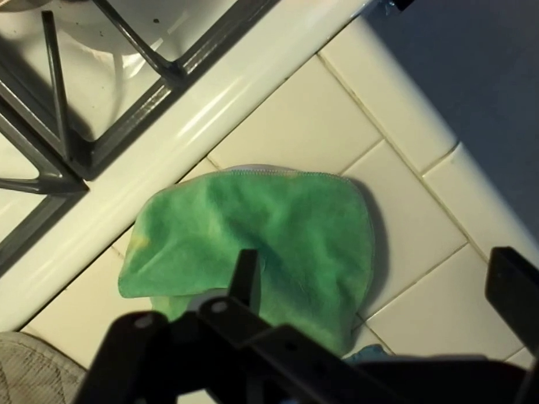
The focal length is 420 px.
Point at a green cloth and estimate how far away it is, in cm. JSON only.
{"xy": [287, 213], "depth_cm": 30.4}
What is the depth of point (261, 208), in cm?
30.4
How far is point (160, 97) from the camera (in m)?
0.326
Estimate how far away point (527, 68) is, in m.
1.222
